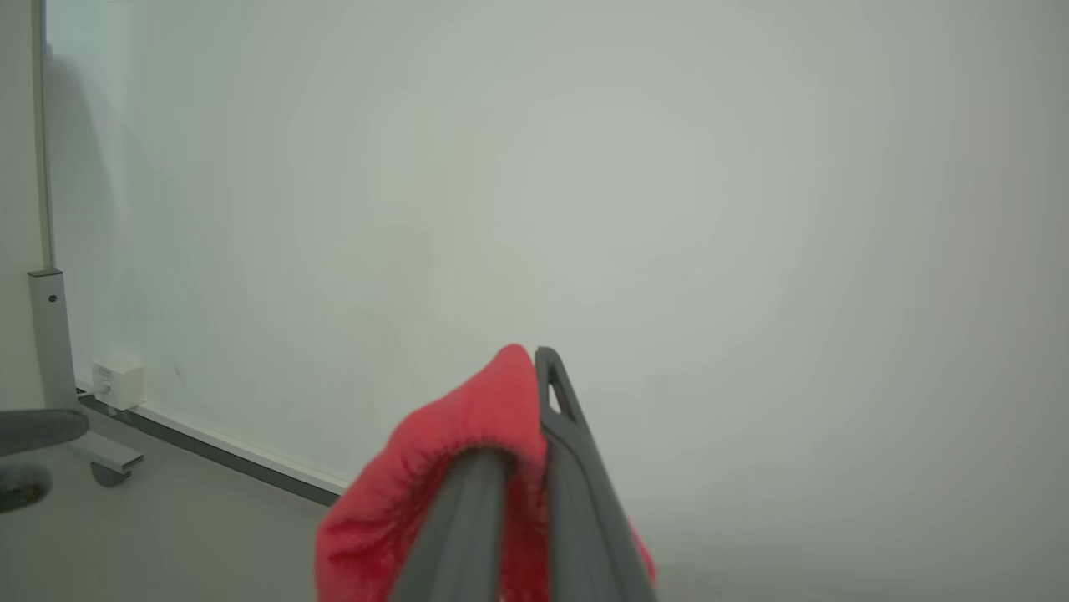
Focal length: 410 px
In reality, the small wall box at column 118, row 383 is 9.8 centimeters wide.
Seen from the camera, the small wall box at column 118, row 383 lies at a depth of 79.9 centimeters.
